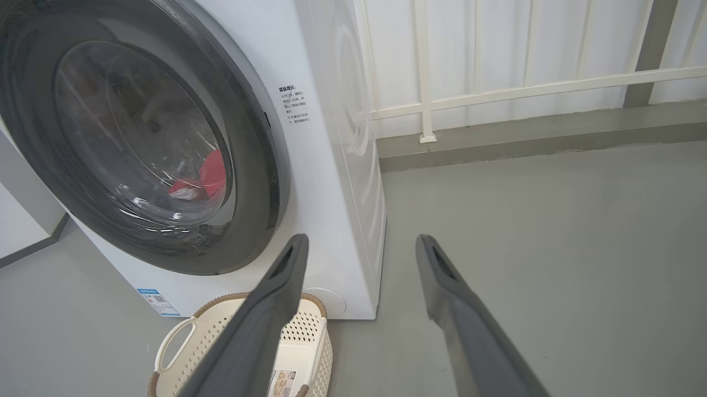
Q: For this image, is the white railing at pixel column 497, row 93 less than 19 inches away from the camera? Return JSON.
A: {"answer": false}
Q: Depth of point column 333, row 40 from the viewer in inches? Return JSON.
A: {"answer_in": 16.6}
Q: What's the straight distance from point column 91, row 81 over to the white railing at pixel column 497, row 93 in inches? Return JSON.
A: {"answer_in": 52.5}
